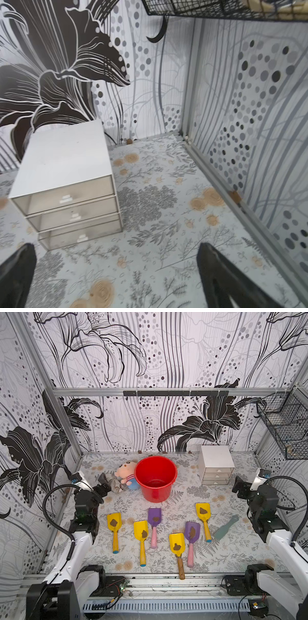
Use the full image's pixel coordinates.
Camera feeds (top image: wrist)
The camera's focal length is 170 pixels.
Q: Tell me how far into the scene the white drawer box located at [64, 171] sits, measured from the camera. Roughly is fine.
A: 25 cm from the camera.
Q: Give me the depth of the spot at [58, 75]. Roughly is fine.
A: Maybe 40 cm.
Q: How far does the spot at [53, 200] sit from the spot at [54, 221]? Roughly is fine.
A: Somewhere around 6 cm.
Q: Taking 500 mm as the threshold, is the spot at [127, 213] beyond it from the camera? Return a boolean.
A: false
